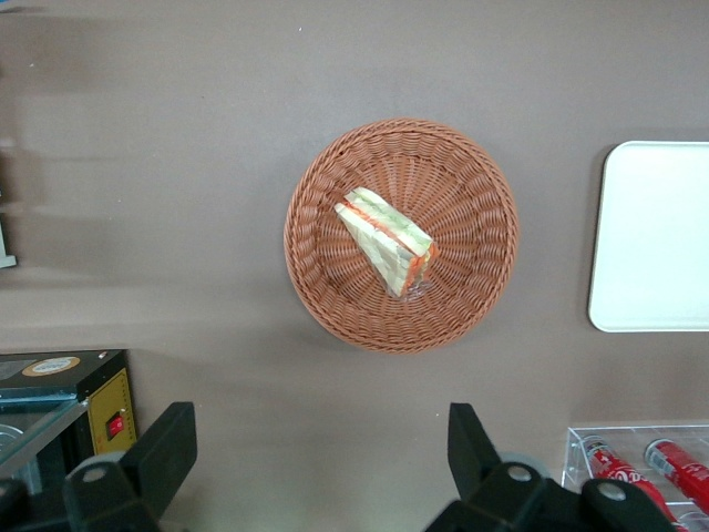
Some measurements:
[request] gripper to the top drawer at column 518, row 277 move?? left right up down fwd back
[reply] Not in the image
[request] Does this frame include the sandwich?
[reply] Yes
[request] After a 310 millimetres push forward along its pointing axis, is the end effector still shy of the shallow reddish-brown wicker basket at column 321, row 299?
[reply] Yes
